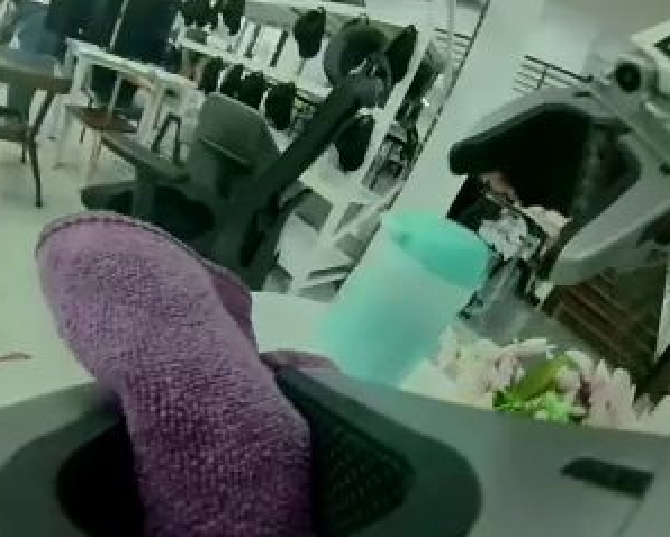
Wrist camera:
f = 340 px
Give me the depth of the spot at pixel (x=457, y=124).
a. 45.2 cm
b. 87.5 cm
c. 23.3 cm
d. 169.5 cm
d
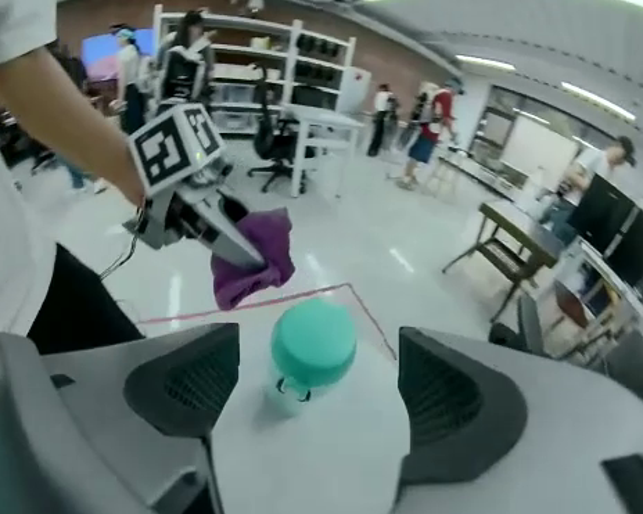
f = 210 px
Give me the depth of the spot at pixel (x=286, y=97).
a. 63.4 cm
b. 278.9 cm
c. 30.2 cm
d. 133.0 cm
b
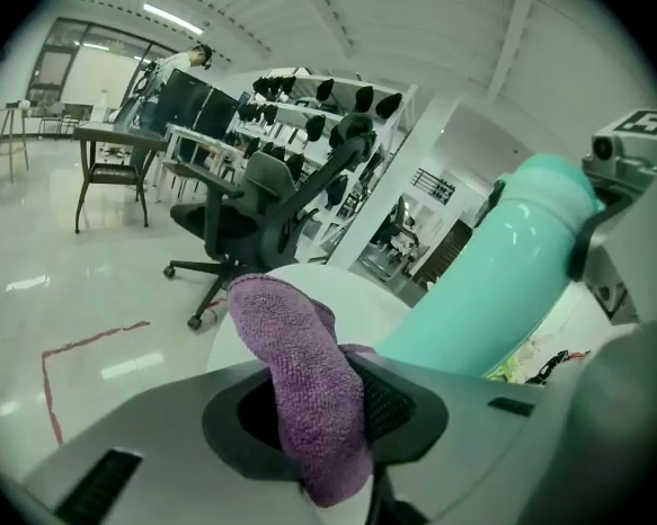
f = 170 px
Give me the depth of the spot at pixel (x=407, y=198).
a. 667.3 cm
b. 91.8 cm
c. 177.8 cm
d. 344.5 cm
a
